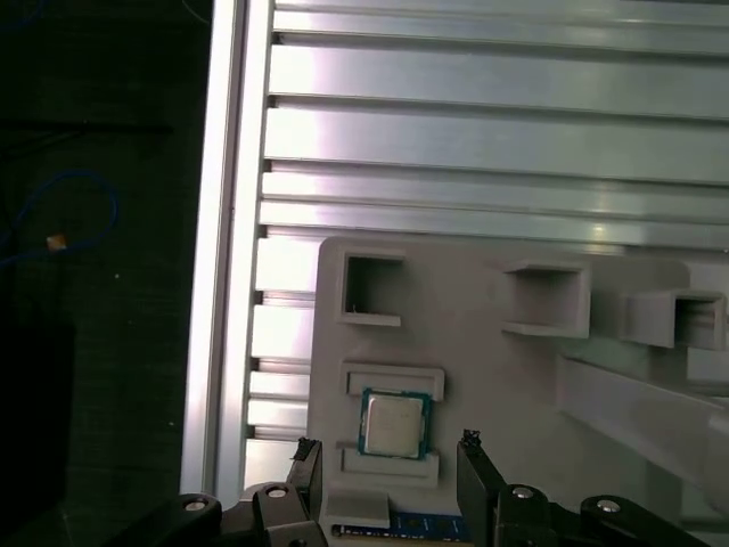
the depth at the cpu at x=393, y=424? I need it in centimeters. The image puts the cpu at x=393, y=424 at a depth of 24.5 centimetres.
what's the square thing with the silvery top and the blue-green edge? it's a computer processor, or cpu.
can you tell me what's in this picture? a black gripper is over a grey plastic fixture holding a cpu and a blue circuit board, on a ridged silvery metal surface with a dark area to the left.
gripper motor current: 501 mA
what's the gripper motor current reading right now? 501 mA
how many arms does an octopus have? eight
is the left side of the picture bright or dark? mostly dark
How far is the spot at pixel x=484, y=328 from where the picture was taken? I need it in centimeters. The image puts the spot at pixel x=484, y=328 at a depth of 26.1 centimetres.
